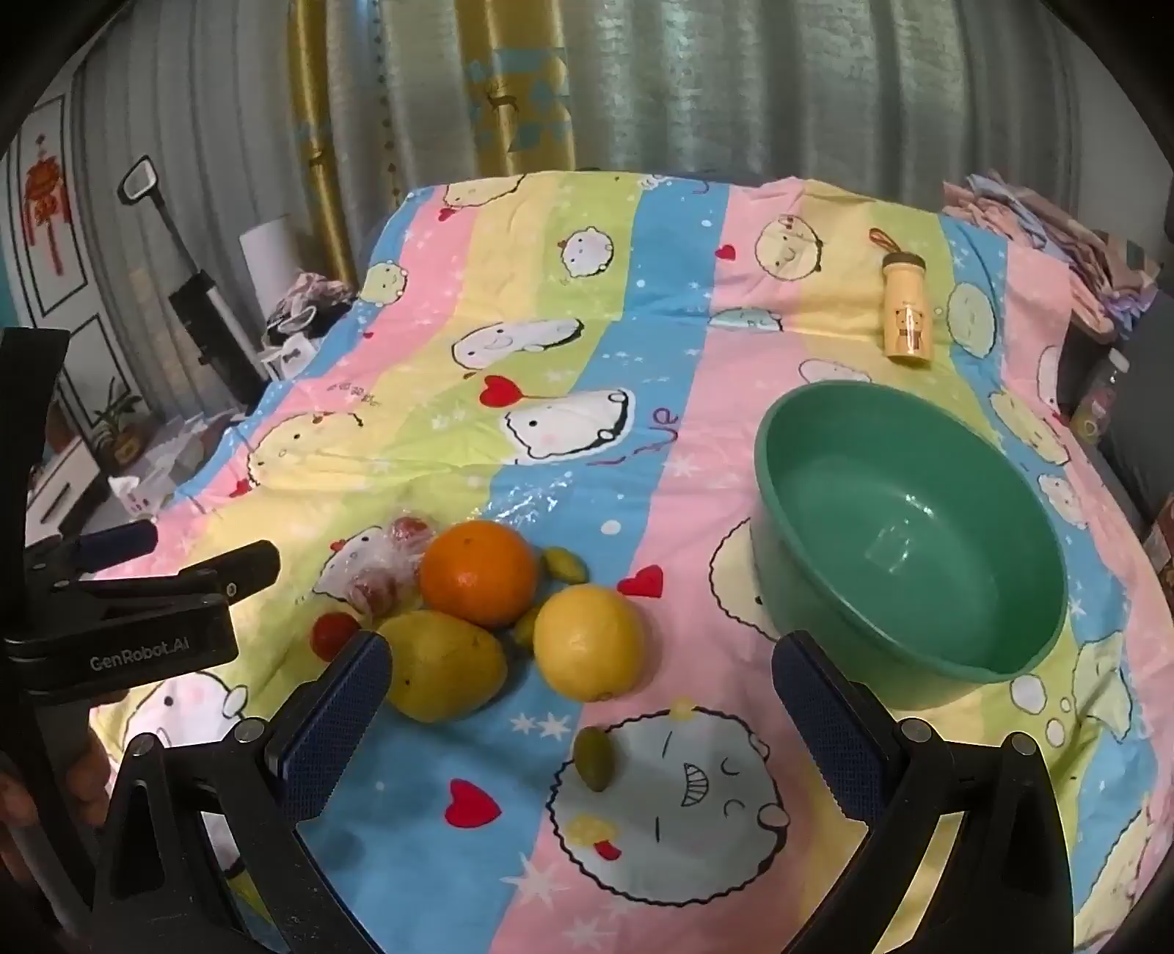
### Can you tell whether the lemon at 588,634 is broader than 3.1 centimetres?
yes

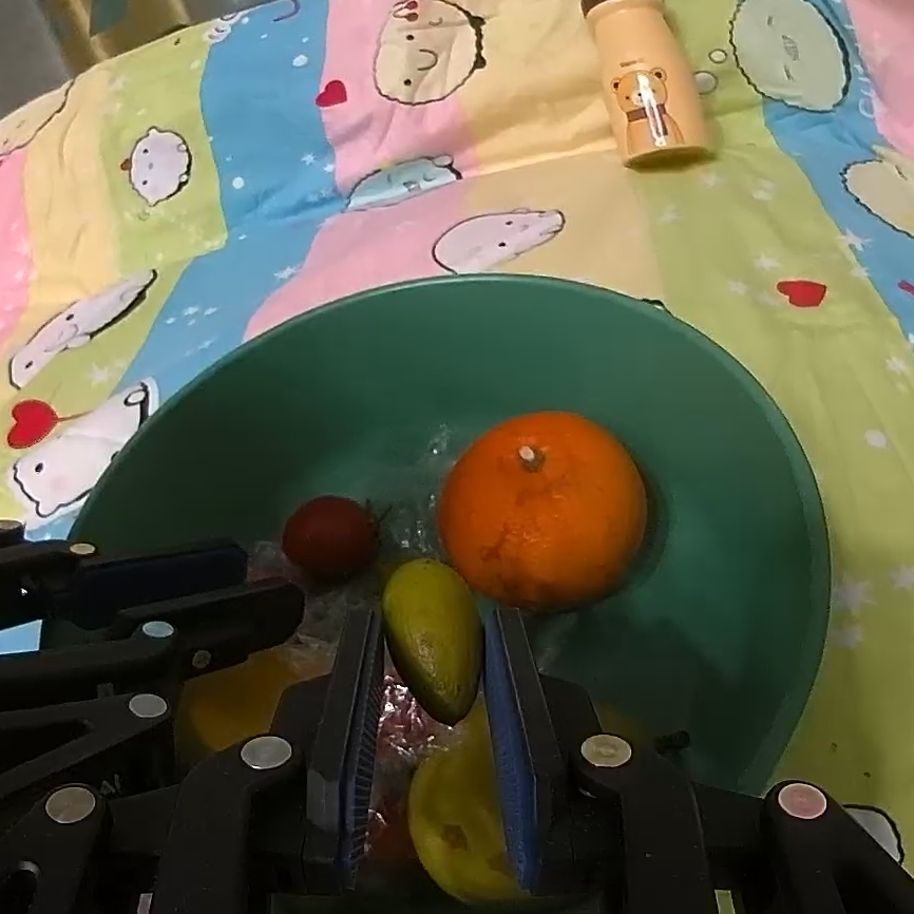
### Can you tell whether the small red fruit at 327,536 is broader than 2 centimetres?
yes

